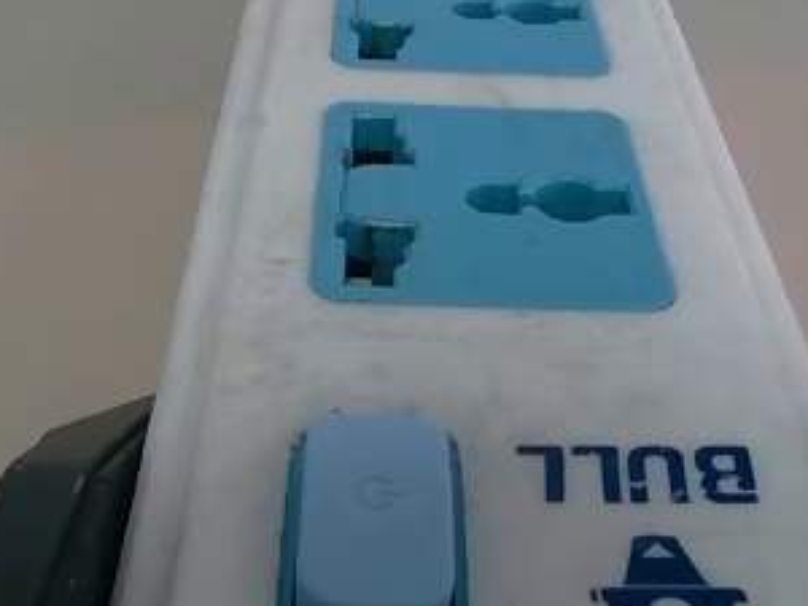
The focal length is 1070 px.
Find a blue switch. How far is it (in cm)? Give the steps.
Pixel: (375, 556)
Endpoints: (284, 537), (461, 537)
Size in the image = 461 - 284 = 177 px
Actual size ≈ 1.2 cm
Distance from the camera = focal length × actual size / size in the image = 1070 × 1.2 / 177 = 7.3 cm
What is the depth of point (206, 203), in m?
0.10
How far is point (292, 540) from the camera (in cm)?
7.1
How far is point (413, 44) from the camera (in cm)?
12.2
